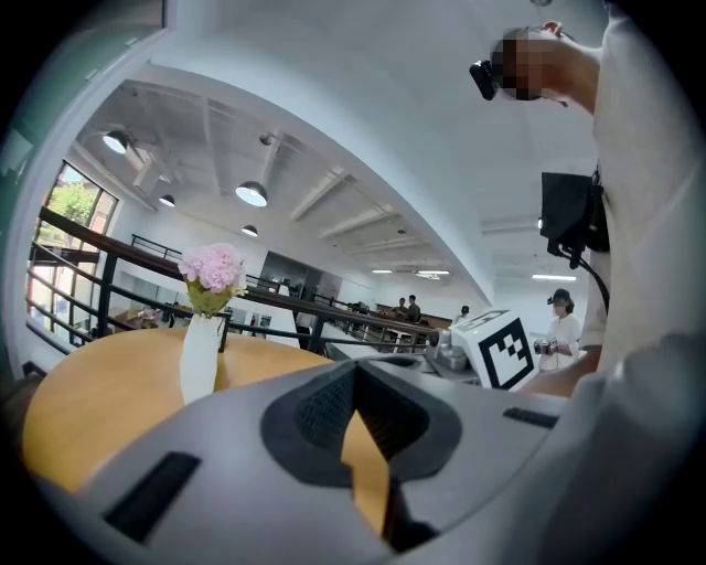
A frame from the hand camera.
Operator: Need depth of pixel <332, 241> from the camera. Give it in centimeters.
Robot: ~654.8 cm
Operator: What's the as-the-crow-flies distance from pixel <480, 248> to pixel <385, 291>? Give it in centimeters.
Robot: ~406.2 cm
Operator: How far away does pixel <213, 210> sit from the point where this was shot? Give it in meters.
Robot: ~4.314 m
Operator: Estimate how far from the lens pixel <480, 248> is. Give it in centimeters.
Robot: ~307.4 cm
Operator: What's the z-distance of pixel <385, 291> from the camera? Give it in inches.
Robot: ~264.0 in
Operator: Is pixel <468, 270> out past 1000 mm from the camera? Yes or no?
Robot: Yes
